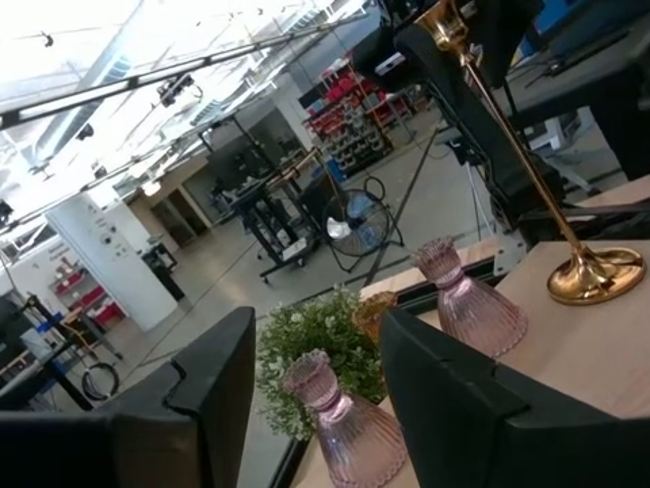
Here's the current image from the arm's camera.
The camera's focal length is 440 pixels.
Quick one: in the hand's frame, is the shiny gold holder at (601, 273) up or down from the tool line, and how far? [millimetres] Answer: down: 74 mm
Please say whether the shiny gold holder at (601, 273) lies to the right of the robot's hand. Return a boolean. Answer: true
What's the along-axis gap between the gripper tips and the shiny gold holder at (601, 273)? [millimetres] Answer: 206 mm
